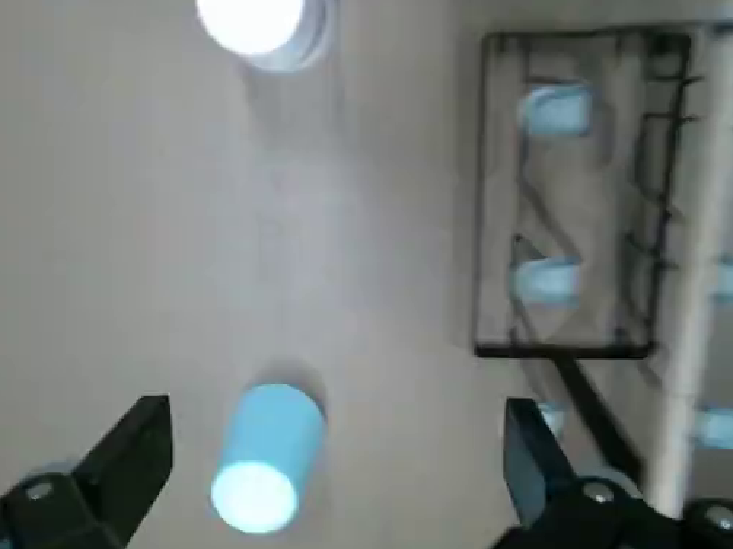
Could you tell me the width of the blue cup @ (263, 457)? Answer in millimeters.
From the image, the width of the blue cup @ (263, 457) is estimated at 65 millimeters.
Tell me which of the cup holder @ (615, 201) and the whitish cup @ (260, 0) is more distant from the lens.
In this photo, of the cup holder @ (615, 201) and the whitish cup @ (260, 0), the more distant one is the cup holder.
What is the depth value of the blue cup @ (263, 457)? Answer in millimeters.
The camera sees the blue cup @ (263, 457) at a depth of 367 millimeters.
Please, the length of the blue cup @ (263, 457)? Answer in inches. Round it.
Measured end to end, the blue cup @ (263, 457) is approximately 4 inches.
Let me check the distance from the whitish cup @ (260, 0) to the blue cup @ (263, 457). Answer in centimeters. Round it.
Between the whitish cup @ (260, 0) and the blue cup @ (263, 457), the distance is 28 centimeters.
